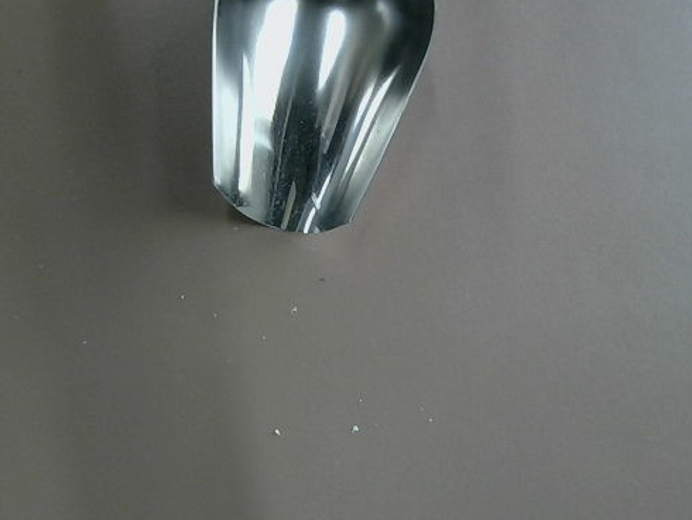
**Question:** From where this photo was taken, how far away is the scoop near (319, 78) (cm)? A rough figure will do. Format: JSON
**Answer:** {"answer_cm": 30}

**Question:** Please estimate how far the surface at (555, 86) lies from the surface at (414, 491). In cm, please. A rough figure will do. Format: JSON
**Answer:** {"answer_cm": 22}

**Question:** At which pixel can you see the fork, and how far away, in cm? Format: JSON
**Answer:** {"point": null, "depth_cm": null}

